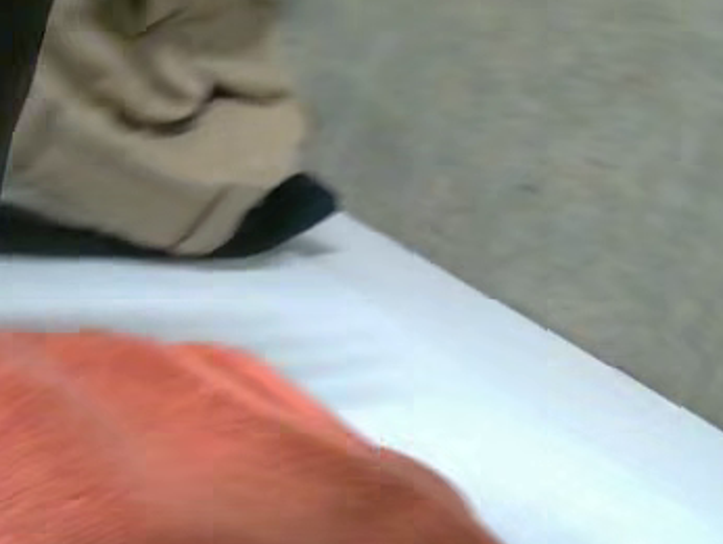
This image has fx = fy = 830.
**The point at (362, 212) — depth?
Options: 81.9 centimeters | 41.4 centimeters | 161.8 centimeters**
81.9 centimeters

**Which is the more distant of the point at (180, 285) and the point at (701, 398)?
Options: the point at (180, 285) | the point at (701, 398)**
the point at (701, 398)

**In this image, is the point at (475, 254) over 50 centimeters away from the camera?
Options: No | Yes**
Yes

**The point at (546, 425) is how far from the camera?
Options: 47.5 centimeters | 74.7 centimeters | 19.2 centimeters | 30.2 centimeters**
47.5 centimeters

**From this vantage point, how far off is the point at (402, 32)?
Options: 125.9 centimeters | 202.1 centimeters | 78.5 centimeters**
78.5 centimeters

**If I'm looking through this camera, how far away is the point at (105, 212)?
Options: 93.4 centimeters | 31.3 centimeters | 64.9 centimeters | 45.1 centimeters**
45.1 centimeters

